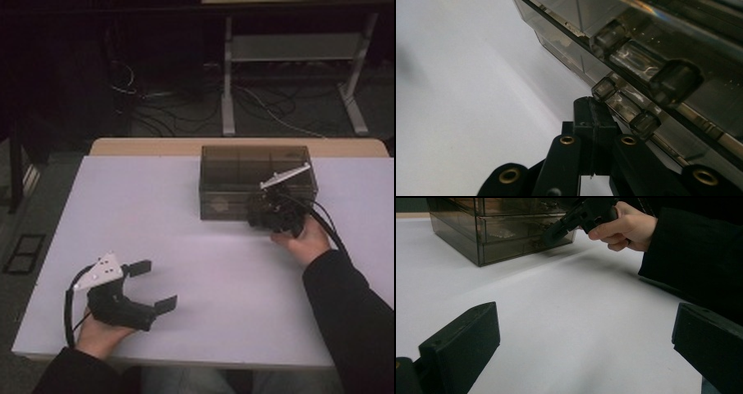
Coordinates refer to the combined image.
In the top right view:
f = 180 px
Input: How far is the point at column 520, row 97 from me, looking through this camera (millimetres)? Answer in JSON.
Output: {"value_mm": 163}
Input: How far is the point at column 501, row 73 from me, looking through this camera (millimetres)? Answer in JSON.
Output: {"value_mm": 180}
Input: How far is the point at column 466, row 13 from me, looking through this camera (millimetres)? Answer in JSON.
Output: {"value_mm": 234}
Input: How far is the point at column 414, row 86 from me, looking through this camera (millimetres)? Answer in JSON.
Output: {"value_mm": 198}
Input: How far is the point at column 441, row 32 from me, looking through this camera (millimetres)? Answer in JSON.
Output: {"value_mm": 229}
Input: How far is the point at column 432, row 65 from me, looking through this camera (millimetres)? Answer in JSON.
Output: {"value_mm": 206}
